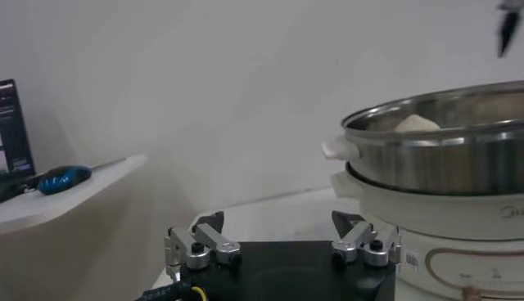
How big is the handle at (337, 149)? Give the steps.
Actual size: about 4.6 cm
Edges: (324, 153), (355, 145)
Size in the image = sqrt((355 - 324)^2 + (153 - 145)^2) = 32 px
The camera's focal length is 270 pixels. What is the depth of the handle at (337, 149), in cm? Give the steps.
Depth = focal length * actual size / size in the image = 270 * 4.6 / 32 = 38.8 cm
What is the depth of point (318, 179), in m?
0.744
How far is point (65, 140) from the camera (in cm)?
75.4
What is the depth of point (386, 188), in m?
0.334
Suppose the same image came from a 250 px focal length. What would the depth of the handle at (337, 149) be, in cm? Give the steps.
Depth = focal length * actual size / size in the image = 250 * 4.6 / 32 = 35.9 cm
